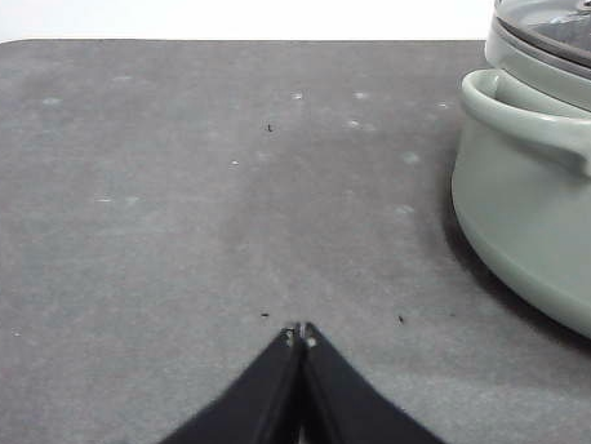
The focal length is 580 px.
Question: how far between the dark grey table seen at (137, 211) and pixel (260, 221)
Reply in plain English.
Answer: Approximately 8.5 cm.

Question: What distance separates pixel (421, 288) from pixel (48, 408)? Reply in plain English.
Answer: 19.8 cm or so.

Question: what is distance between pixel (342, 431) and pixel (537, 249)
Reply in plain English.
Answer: Somewhere around 21.9 cm.

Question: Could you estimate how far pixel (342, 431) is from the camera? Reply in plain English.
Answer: It's about 8.4 cm away.

